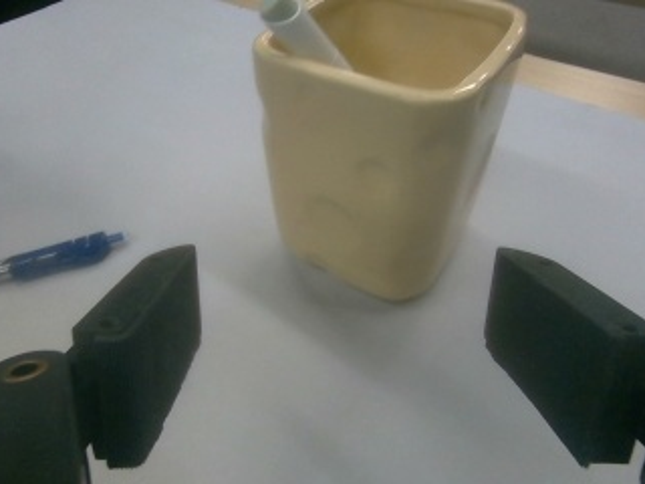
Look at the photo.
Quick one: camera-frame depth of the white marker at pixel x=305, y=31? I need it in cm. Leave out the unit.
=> 14.0
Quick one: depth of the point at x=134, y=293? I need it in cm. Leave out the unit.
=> 7.5
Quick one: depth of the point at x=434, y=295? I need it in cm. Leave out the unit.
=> 21.7
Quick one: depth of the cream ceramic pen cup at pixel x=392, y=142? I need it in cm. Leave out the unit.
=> 14.1
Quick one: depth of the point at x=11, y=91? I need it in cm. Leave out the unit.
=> 35.3
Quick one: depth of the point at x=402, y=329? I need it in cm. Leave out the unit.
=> 20.5
